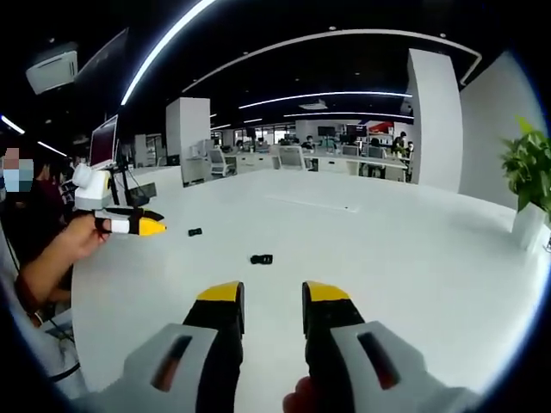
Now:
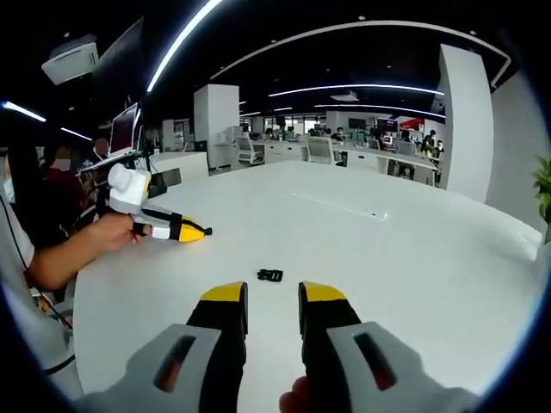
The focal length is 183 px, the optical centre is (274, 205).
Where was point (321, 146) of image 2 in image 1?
[292, 155]
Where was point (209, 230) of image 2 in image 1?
[199, 230]
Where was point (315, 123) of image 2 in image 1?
[285, 133]
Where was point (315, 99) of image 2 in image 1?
[285, 109]
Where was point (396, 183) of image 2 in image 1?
[370, 182]
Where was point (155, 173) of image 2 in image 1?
[131, 188]
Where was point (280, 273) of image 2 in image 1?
[270, 256]
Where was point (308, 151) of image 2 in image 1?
[279, 160]
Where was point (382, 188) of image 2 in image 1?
[353, 187]
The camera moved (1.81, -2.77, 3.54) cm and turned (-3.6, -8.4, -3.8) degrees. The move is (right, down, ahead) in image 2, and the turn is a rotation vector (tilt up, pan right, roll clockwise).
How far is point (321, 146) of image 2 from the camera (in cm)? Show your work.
In image 1: (292, 155)
Lens distortion: small
Without the rotation = (292, 155) rotated by (3.6, 8.4, 3.8) degrees = (324, 143)
Disparity in x = 324 - 321 = 3 px, too small to triangulate
Depth by eye: about 229.4 cm
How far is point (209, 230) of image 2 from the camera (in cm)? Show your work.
In image 1: (199, 230)
Lens distortion: too large to triangulate
Depth by eye: about 33.5 cm
